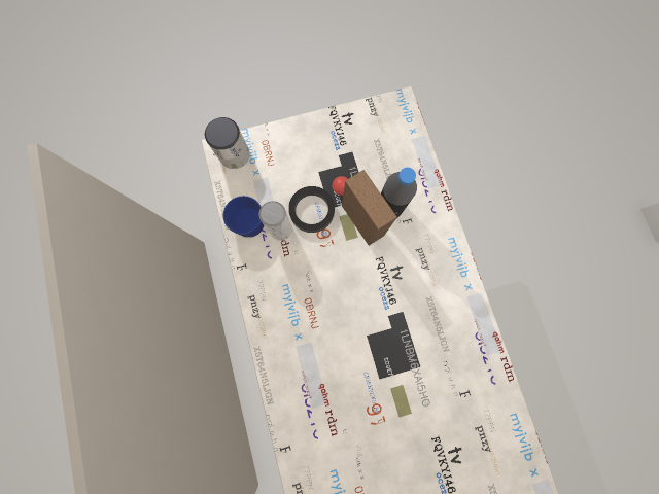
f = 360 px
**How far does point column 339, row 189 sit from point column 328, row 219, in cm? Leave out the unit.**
7.1

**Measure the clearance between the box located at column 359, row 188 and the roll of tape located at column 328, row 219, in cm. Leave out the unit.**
1.8

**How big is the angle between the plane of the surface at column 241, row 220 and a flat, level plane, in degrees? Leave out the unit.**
1

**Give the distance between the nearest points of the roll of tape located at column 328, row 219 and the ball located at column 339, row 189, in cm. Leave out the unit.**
1.3

